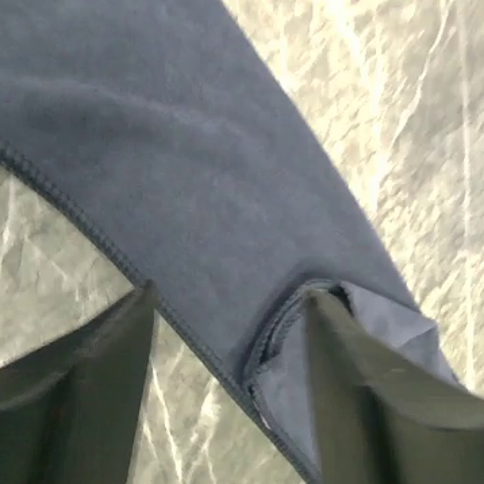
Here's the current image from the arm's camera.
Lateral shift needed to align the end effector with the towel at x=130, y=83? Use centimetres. left: 5.7
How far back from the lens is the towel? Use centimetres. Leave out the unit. 26.9
